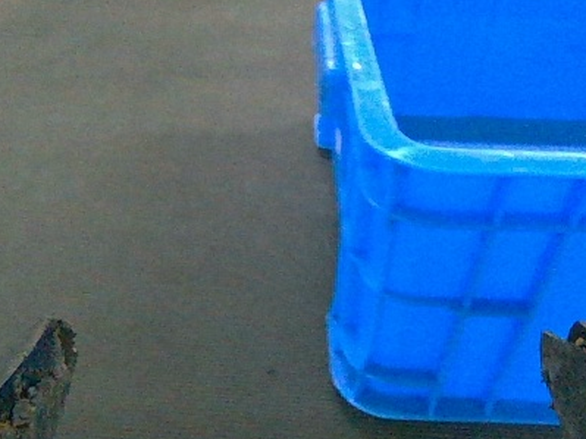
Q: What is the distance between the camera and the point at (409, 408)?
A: 31.5cm from the camera.
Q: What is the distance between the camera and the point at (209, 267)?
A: 40.7cm from the camera.
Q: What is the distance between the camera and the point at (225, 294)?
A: 38.7cm from the camera.
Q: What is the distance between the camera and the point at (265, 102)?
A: 60.7cm from the camera.
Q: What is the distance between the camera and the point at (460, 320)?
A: 26.9cm from the camera.
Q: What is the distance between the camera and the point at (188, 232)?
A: 43.5cm from the camera.
